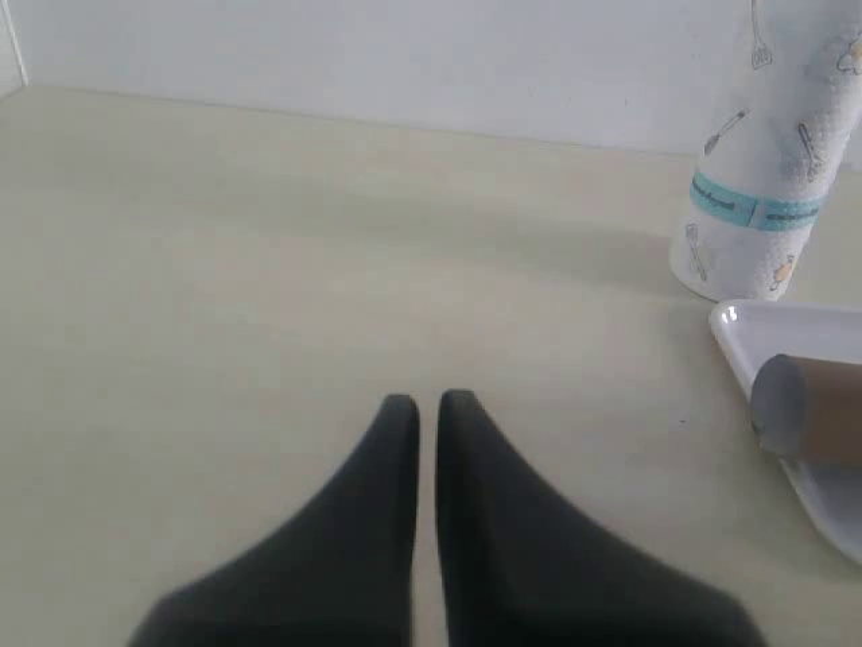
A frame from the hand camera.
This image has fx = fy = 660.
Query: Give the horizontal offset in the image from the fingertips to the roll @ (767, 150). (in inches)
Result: 7.7 inches right, approximately.
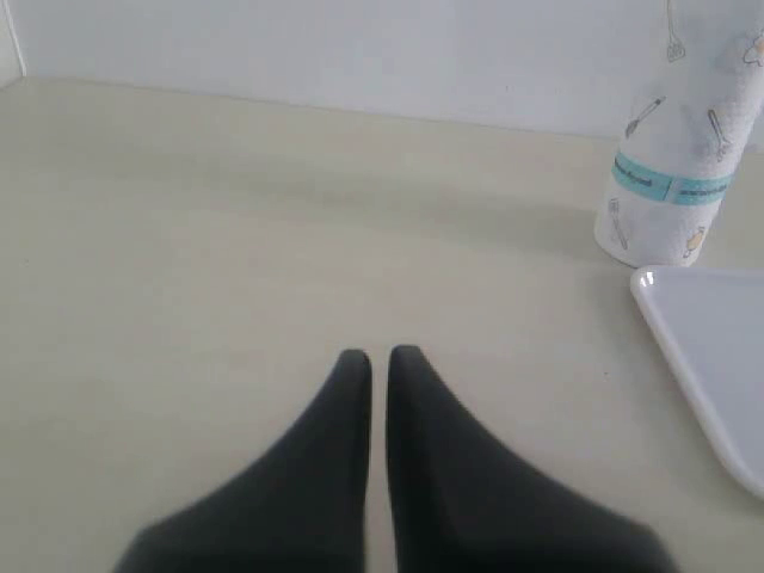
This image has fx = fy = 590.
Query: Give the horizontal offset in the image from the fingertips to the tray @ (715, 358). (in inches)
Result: 7.8 inches right, approximately.
